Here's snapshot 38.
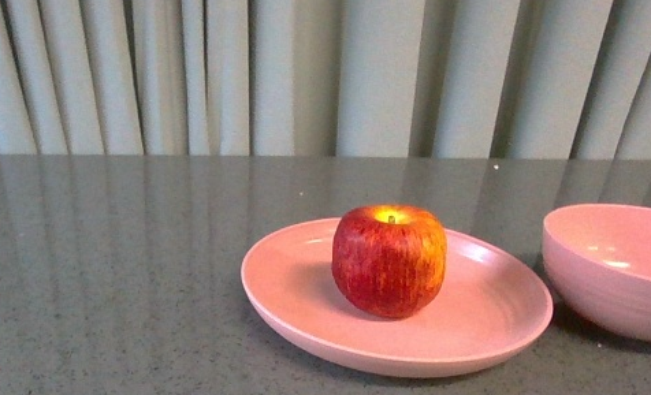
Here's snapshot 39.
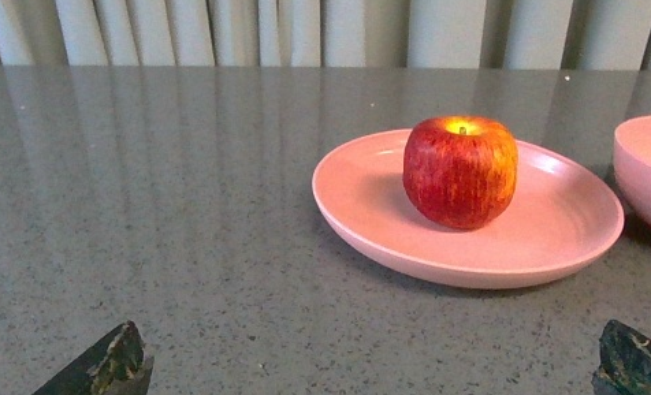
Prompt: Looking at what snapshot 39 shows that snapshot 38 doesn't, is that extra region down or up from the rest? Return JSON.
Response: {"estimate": "down"}

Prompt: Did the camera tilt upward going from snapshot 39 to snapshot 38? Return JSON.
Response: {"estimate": "yes"}

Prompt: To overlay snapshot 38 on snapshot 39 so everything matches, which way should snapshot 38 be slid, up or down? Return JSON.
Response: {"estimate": "up"}

